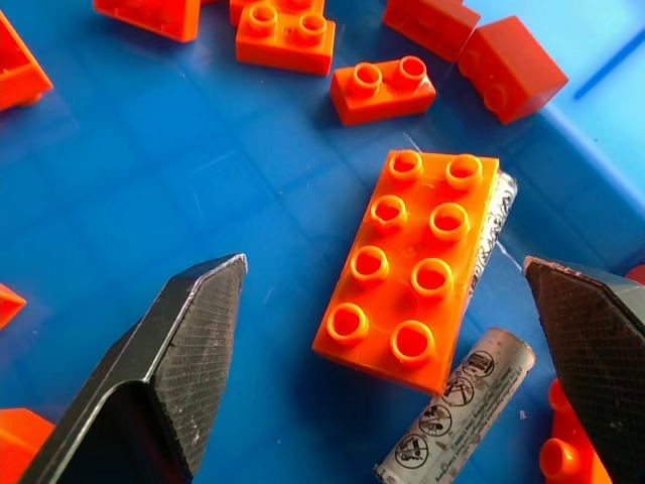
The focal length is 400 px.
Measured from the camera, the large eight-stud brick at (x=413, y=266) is 101 millimeters away.
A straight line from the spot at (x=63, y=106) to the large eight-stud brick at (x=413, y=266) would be 124 millimeters long.
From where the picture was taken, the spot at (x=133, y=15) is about 137 millimeters away.
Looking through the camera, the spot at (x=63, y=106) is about 131 millimeters away.
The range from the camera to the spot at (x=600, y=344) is 68 millimeters.
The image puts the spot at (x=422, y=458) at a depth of 88 millimeters.
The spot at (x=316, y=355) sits 108 millimeters from the camera.
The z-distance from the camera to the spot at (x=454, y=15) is 139 millimeters.
